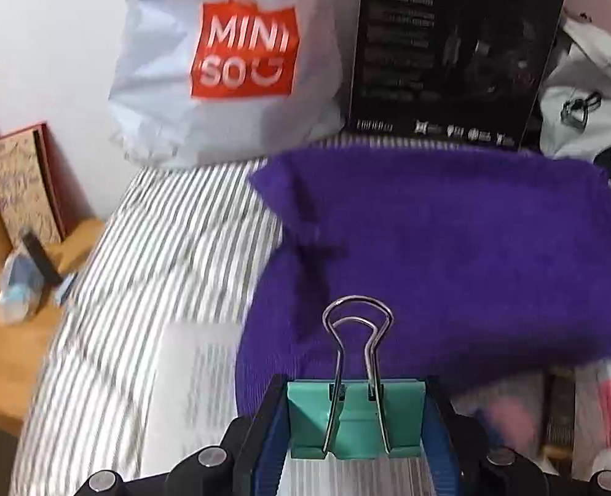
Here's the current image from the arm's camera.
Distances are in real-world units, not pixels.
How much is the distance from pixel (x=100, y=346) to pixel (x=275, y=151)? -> 242 millimetres
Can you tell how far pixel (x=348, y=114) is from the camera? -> 402 millimetres
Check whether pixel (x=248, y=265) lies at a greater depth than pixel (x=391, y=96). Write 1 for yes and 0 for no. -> 0
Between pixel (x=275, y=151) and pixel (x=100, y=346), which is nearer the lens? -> pixel (x=100, y=346)
